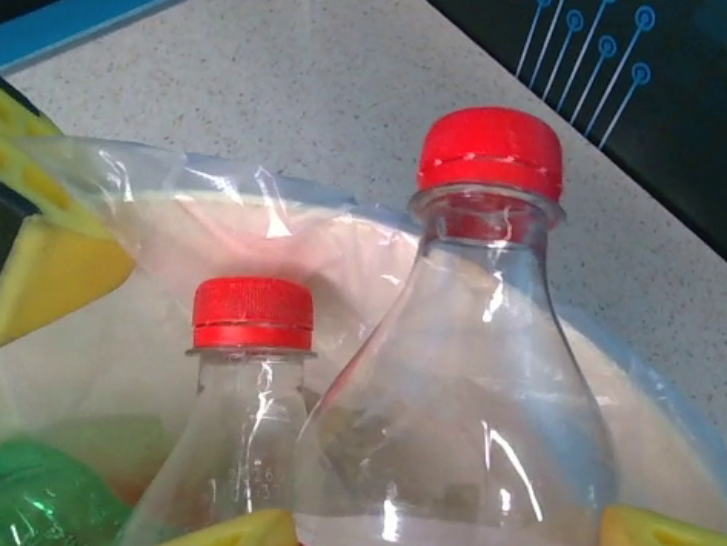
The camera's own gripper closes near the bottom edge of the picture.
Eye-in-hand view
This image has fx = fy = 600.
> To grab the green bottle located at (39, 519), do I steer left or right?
left
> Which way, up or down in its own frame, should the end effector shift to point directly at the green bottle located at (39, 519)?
down
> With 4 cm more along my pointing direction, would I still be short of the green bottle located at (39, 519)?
yep
